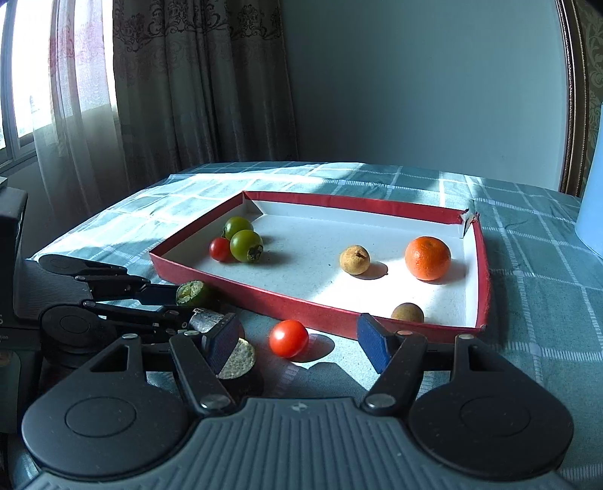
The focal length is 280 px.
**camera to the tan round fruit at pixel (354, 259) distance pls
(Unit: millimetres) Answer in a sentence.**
Relative to the camera, the tan round fruit at pixel (354, 259) sits at a depth of 252 mm.

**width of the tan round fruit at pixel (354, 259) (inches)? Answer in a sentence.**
Side to side, the width of the tan round fruit at pixel (354, 259) is about 1.1 in.

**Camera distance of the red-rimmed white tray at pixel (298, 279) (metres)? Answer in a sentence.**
The estimated depth of the red-rimmed white tray at pixel (298, 279) from the camera is 0.268 m.

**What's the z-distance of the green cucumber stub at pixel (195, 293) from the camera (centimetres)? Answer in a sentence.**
Relative to the camera, the green cucumber stub at pixel (195, 293) sits at a depth of 22.1 cm.

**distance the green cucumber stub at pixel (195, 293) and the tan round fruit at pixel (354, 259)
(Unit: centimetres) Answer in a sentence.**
The vector from the green cucumber stub at pixel (195, 293) to the tan round fruit at pixel (354, 259) has a length of 14.2 cm.

